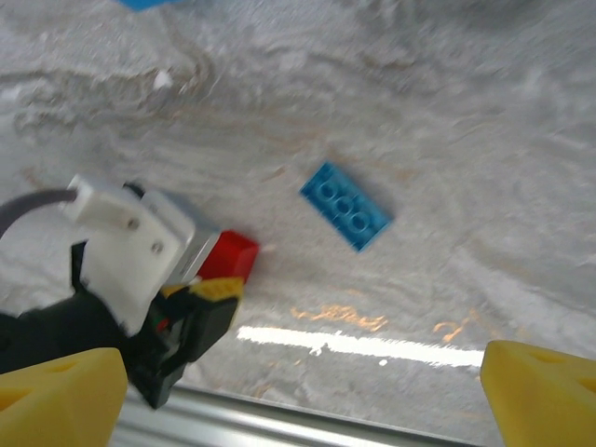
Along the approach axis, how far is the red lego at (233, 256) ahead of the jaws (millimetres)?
178 millimetres ahead.

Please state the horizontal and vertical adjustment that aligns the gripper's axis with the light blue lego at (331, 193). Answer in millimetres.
It's 23 millimetres right and 20 millimetres down.

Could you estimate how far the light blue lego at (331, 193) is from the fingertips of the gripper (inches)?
Close to 7.1 inches.

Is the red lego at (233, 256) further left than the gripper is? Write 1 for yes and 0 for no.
1

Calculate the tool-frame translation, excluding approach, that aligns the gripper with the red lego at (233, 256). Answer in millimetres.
It's 52 millimetres left and 73 millimetres down in the gripper's frame.

